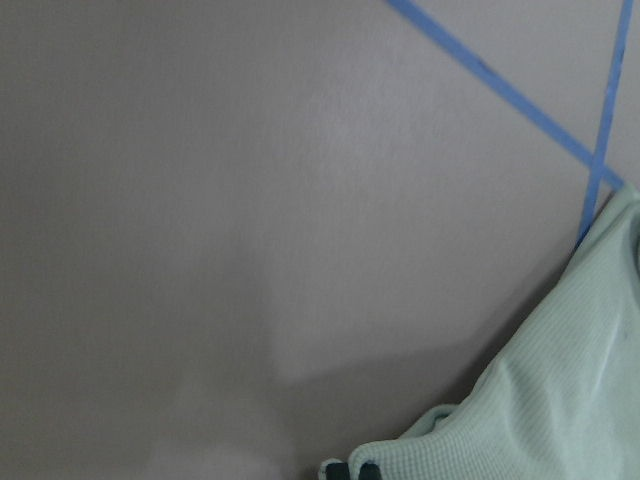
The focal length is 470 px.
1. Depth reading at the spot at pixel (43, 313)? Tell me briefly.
Somewhere near 140 millimetres.
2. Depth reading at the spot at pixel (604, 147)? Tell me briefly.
Somewhere near 277 millimetres.
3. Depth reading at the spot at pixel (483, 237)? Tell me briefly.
Somewhere near 227 millimetres.
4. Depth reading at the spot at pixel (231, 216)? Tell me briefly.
Somewhere near 170 millimetres.
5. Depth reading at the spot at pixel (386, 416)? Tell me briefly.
Somewhere near 193 millimetres.
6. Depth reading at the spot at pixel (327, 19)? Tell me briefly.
Somewhere near 194 millimetres.
